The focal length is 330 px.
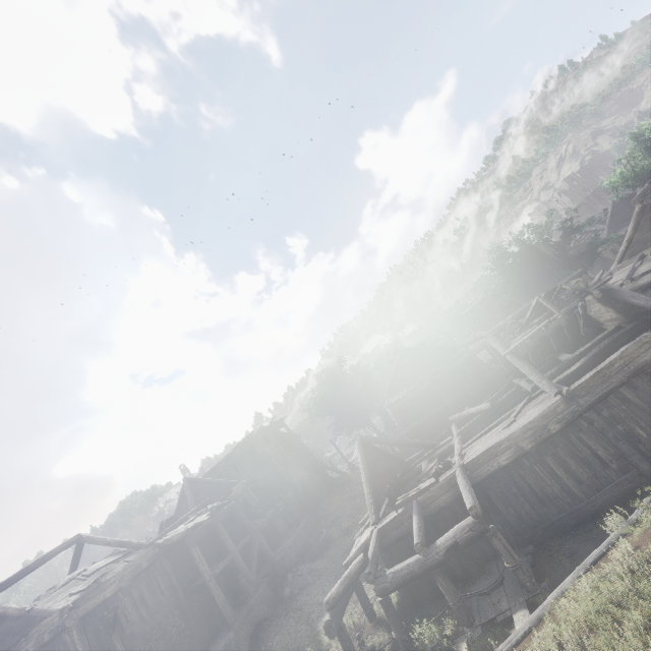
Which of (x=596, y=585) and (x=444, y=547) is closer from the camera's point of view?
(x=596, y=585)

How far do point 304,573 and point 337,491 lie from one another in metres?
14.3

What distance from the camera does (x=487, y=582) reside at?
11.0m

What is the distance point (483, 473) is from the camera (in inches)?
480

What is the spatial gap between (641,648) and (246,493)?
89.9 feet

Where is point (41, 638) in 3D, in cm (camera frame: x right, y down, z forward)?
(-1228, 1351, 1406)

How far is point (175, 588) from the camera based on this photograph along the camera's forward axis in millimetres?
17969

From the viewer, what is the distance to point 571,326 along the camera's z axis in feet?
59.8

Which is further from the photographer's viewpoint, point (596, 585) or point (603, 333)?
point (603, 333)

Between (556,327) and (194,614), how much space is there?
83.2 ft

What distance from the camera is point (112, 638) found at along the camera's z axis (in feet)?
43.2

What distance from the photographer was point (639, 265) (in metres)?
18.4

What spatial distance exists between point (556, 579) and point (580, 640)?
285 inches

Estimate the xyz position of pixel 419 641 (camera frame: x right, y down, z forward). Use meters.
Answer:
(2.96, 9.93, 10.23)

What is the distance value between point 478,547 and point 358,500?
1791 cm

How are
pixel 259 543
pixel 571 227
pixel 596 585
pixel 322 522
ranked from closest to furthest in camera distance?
pixel 596 585
pixel 259 543
pixel 322 522
pixel 571 227

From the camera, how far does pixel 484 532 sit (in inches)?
399

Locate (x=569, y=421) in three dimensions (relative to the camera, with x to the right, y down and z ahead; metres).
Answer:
(8.55, 3.38, 11.43)

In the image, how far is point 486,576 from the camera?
1139cm

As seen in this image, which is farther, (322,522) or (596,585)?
(322,522)

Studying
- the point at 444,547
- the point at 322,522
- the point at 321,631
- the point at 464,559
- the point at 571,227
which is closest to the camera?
the point at 444,547

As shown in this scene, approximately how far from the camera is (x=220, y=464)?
3338 cm

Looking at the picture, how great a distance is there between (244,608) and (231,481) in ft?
33.7
